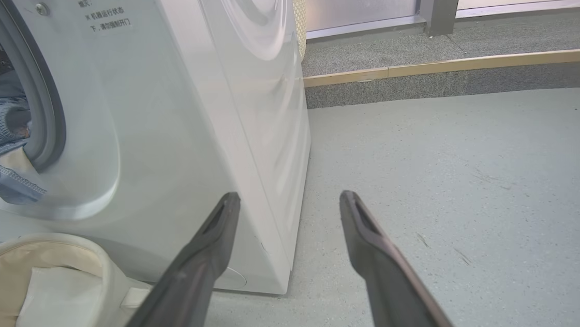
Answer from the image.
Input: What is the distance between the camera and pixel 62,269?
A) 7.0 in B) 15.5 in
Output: B
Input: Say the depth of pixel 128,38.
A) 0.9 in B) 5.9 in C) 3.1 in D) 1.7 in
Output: B
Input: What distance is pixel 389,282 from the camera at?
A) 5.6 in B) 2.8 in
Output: B
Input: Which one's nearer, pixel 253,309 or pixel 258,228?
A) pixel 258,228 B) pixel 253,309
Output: A
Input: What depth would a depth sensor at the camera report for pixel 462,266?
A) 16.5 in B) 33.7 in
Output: A
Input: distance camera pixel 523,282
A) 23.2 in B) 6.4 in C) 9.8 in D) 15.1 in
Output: D
